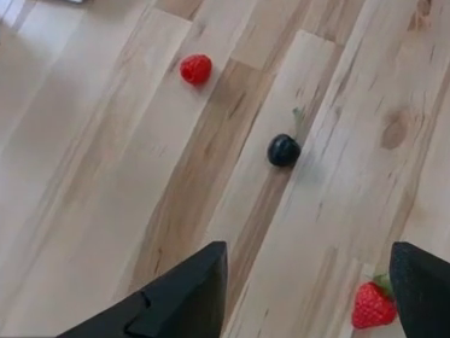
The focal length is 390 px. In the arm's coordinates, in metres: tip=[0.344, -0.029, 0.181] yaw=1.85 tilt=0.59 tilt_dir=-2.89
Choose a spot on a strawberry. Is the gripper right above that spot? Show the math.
Strawberry: pixel (374, 306)
Going straight down, the gripper lands at: (291, 279)
Offset right in the picture ≈ 0.056 m
Offset up in the picture ≈ -0.019 m
Picture right, in the arm's axes = (cos(yaw), sin(yaw)) = (cos(1.85), sin(1.85)) = (-0.276, 0.961)
Picture up, in the arm's axes = (-sin(yaw), cos(yaw)) = (-0.961, -0.276)
Move = offset right · picture right + offset up · picture up = 0.056 · (-0.276, 0.961) + (-0.019) · (-0.961, -0.276) = (0.003, 0.059) m
Target = tip + move = (0.344, -0.029) + (0.003, 0.059) = (0.347, 0.030) m
Distance to move = √(0.003² + 0.059²) = 0.059 m
Lined up (within 0.02 m)? 0.059 ≥ 0.02, so no
